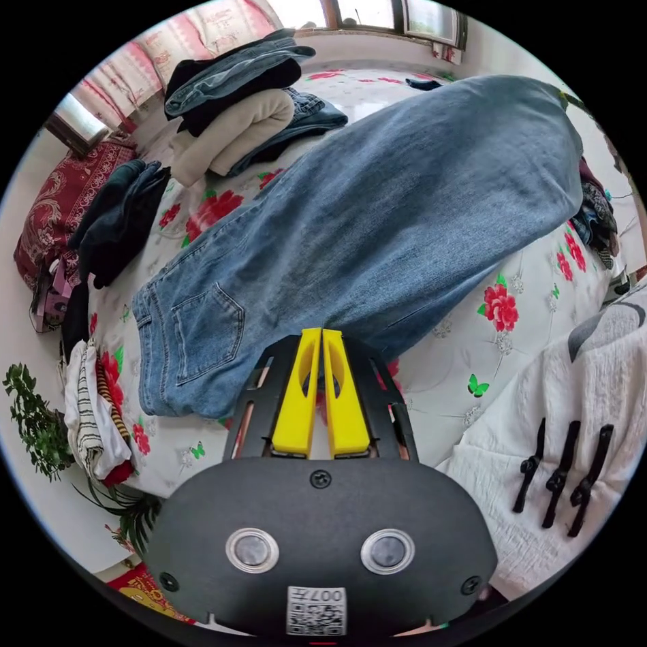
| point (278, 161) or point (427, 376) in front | Point (427, 376) |
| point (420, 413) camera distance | 21.1 centimetres |
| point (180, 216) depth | 34.3 centimetres |
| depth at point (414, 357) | 22.9 centimetres |
